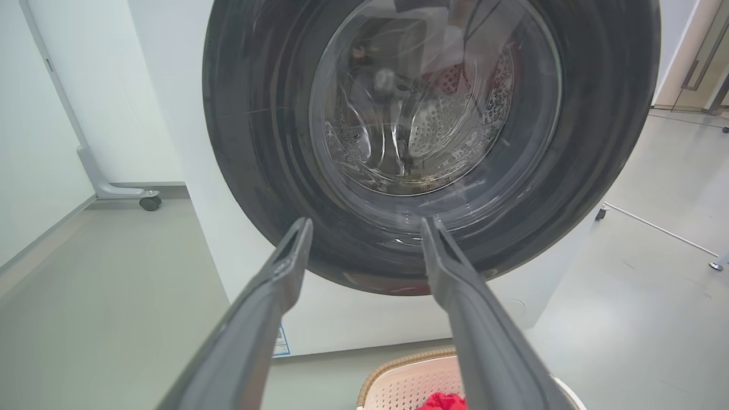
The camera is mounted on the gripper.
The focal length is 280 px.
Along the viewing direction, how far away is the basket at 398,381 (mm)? Roughly 442 mm from the viewpoint.
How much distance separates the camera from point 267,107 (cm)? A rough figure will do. Estimated at 28 cm.
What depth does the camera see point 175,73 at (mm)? Point 175,73 sits about 272 mm away.
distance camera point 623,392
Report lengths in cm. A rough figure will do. The camera is 54 cm from point 623,392.
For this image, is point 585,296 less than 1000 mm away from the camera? yes
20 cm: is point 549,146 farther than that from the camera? yes
